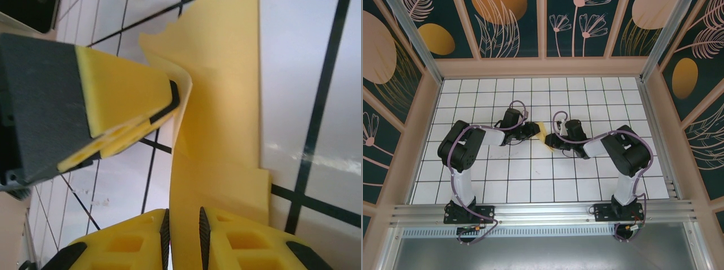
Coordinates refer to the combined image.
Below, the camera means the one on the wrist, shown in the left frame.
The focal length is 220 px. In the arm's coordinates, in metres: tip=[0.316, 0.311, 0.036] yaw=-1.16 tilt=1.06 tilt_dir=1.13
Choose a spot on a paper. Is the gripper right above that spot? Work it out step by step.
Paper: at (225, 112)
Going straight down, the gripper lands at: (219, 215)
Offset right in the picture: about 0.009 m
Offset up in the picture: about 0.049 m
Picture right, in the arm's axes = (cos(yaw), sin(yaw)) = (cos(-1.16), sin(-1.16)) = (0.399, -0.917)
Picture up, in the arm's axes = (-sin(yaw), cos(yaw)) = (0.917, 0.399)
Move = offset right * picture right + offset up * picture up = 0.009 * (0.399, -0.917) + 0.049 * (0.917, 0.399) = (0.049, 0.011) m
Goal = tip + move = (0.316, 0.311) + (0.049, 0.011) = (0.365, 0.322) m
Length of the move = sqrt(0.049^2 + 0.011^2) = 0.050 m
Lined up (within 0.02 m)? 0.050 >= 0.02, so no
